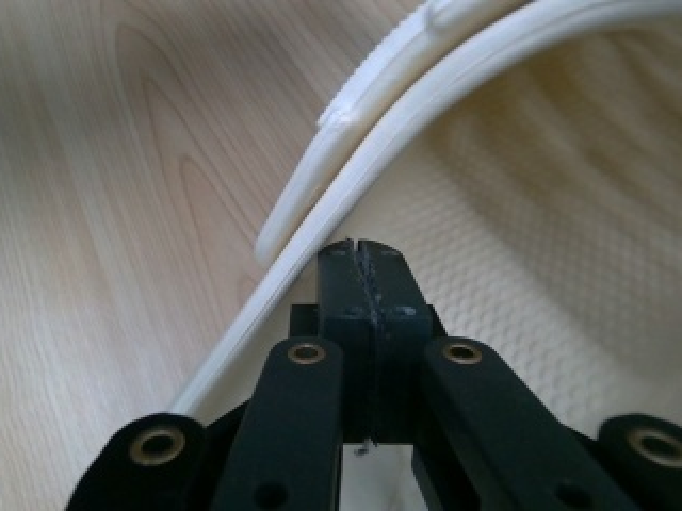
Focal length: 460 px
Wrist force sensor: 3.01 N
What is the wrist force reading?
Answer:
The wrist force sensor reads 3.01 N.
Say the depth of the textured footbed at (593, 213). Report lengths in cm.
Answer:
14.9 centimetres
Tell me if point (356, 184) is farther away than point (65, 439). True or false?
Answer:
false
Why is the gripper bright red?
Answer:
It isn't red; it's black.
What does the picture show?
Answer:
A black gripper is held over a cream-white object with a textured interior on a wood-grain surface.
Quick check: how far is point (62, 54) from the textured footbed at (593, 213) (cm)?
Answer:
23.6 centimetres
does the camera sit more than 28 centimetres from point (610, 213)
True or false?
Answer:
false
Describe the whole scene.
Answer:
A black gripper with its jaws closed reaches over a cream-white object that has a curved rim and a bumpy textured inner surface. A separate-looking curved white strip runs along the outside of the rim. The object rests on a light wood-grain surface.
